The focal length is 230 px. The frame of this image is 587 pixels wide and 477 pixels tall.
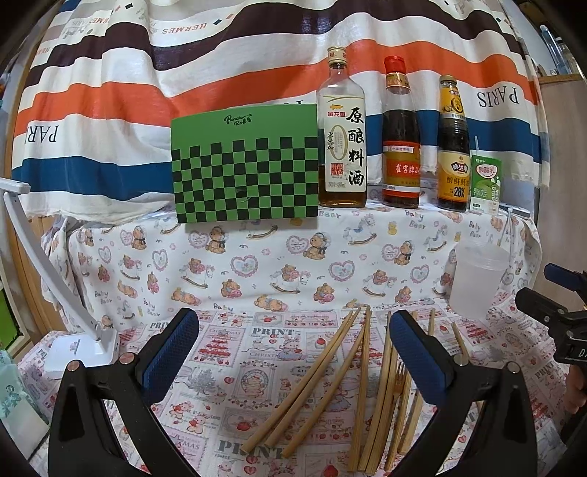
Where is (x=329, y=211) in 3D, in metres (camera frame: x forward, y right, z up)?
(0.285, 0.048, 0.043)

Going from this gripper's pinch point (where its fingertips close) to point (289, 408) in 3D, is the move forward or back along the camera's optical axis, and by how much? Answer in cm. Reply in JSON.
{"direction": "forward", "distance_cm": 3.1}

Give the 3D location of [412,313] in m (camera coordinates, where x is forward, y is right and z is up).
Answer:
(0.294, 0.180, -0.103)

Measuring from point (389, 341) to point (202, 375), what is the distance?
0.220m

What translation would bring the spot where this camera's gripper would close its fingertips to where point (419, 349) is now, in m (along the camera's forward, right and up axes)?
(-0.061, 0.049, -0.005)

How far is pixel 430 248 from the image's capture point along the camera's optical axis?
0.985 ft

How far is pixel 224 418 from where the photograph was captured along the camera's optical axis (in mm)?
149

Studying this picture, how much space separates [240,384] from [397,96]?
1.429ft

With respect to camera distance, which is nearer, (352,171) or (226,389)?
(226,389)

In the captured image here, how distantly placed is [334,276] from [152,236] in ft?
0.888

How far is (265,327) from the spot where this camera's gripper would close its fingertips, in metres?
0.177

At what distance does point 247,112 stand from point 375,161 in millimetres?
211

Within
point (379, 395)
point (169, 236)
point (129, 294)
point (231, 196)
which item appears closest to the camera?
point (379, 395)

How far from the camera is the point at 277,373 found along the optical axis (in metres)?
0.208

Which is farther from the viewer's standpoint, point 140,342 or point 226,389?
point 140,342

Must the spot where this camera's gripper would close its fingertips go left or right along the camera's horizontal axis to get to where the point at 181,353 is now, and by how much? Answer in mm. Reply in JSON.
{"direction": "left", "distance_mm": 48}

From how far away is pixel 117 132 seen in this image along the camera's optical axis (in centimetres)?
23.2

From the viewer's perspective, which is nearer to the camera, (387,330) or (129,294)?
(387,330)

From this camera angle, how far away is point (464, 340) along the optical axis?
0.701ft

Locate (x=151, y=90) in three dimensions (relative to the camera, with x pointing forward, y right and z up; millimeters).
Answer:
(232, -214, 235)

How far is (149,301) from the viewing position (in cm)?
30.3

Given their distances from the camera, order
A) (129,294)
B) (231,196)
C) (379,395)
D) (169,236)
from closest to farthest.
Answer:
(379,395), (231,196), (169,236), (129,294)

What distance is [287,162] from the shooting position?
0.237 m

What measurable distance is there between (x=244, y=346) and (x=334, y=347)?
0.350ft

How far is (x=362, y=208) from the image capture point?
0.306 m

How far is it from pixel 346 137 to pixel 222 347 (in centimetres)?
31.5

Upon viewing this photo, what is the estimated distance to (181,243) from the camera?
282mm
